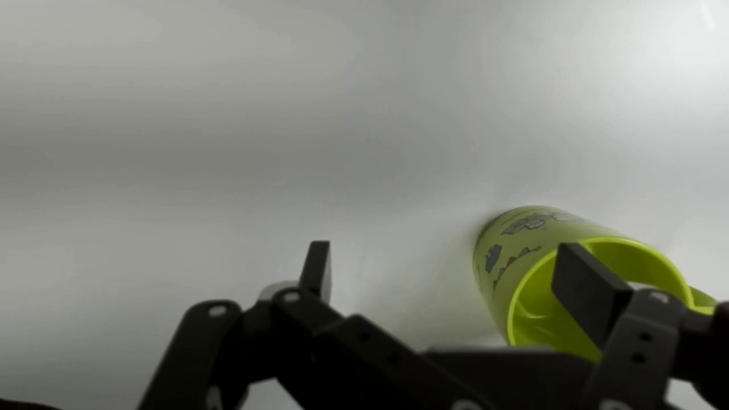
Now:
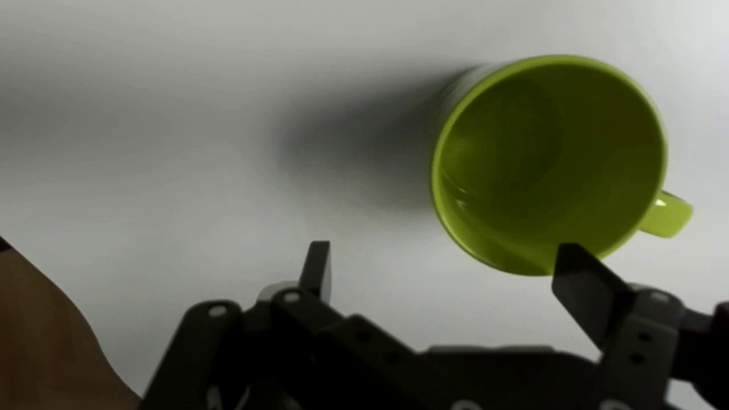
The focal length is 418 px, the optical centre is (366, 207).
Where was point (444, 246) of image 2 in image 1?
hidden
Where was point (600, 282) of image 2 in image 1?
on the gripper
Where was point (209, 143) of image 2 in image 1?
hidden
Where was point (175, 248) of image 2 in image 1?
out of view
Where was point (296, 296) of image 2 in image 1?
on the gripper
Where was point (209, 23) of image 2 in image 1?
[278, 236]
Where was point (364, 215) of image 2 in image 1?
hidden
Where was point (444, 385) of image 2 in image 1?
on the gripper
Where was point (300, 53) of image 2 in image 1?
[356, 239]
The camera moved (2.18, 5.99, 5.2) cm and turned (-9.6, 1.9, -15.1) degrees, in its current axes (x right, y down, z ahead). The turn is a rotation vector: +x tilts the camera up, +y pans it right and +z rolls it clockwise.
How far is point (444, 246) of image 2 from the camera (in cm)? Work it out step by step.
Same point in image 1: hidden, so can't triangulate
Depth by eye ≈ 27.3 cm
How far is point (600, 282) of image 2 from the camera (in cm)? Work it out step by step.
Same point in image 1: it moves with the camera, so can't triangulate
Depth by eye ≈ 12.9 cm
